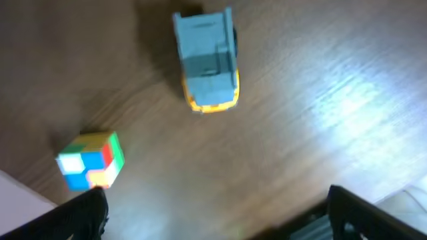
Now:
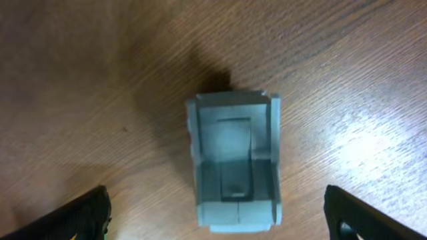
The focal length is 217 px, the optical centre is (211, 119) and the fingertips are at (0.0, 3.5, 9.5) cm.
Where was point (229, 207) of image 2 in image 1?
[205, 80]
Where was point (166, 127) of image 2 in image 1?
[160, 52]
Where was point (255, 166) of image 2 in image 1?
[220, 57]
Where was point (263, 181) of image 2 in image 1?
[226, 64]
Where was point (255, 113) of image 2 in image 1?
[216, 19]
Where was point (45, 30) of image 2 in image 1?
out of view
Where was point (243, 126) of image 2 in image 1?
[210, 29]
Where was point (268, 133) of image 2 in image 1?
[226, 33]
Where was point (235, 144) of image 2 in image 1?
[206, 42]
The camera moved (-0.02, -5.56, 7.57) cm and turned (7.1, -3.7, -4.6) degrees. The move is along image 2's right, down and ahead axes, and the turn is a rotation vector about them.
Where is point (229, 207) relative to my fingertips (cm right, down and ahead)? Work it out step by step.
Same point in image 1: (205, 80)
Lens distortion: small
With the camera's turn undone = (205, 80) rotated by (-7.1, 3.7, 4.6) degrees = (221, 107)
Shift in y = 107 − 207 = -100 px
Pixels from centre = 107 − 119 = -12 px
Depth = (focal length × move down − pixels from centre × move ahead) / shift = (217 × (-5.56) − (-12) × 7.57) / (-100) = (-1206.52 − (-90.84)) / (-100) = -1115.68 / (-100) = 11.2 cm
Right of the camera = (x − centre x) × depth / focal length = (229 − 211) × 11.2 / 217 = 0.9 cm
Down from the camera = (y − centre y) × depth / focal length = (207 − 119) × 11.2 / 217 = 4.5 cm
From the fingertips = (right, down, depth) − fingertips = (0.9, 4.5, 11.2) − (0.0, 3.5, 9.5) = (0.9, 1.0, 1.7) cm
Would closing now pinch that exact spot? maybe
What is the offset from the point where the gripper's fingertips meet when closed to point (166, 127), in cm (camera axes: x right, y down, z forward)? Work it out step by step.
Same point in image 1: (160, 52)
Lens distortion: small
With the camera's turn undone = (160, 52) rotated by (-7.1, 3.7, 4.6) degrees = (180, 78)
Shift in y = 78 − 127 = -49 px
Pixels from centre = 78 − 119 = -41 px
Depth = (focal length × move down − pixels from centre × move ahead) / shift = (217 × (-5.56) − (-41) × 7.57) / (-49) = (-1206.52 − (-310.37)) / (-49) = -896.15 / (-49) = 18.3 cm
Right of the camera = (x − centre x) × depth / focal length = (166 − 211) × 18.3 / 217 = -3.8 cm
Down from the camera = (y − centre y) × depth / focal length = (127 − 119) × 18.3 / 217 = 0.7 cm
From the fingertips = (right, down, depth) − fingertips = (-3.8, 0.7, 18.3) − (0.0, 3.5, 9.5) = (-3.8, -2.8, 8.8) cm
Would closing now pinch that exact spot? no
